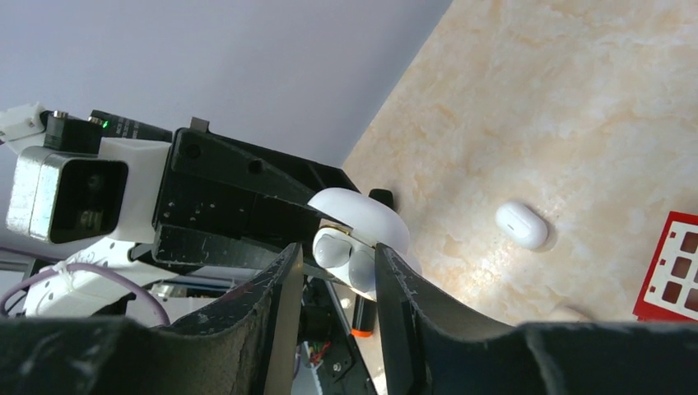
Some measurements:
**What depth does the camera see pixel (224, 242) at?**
Around 19.0 cm

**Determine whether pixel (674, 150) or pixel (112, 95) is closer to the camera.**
Pixel (674, 150)

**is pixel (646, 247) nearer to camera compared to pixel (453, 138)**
Yes

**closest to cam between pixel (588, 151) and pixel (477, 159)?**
Pixel (588, 151)

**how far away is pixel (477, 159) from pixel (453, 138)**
Around 6.1 cm

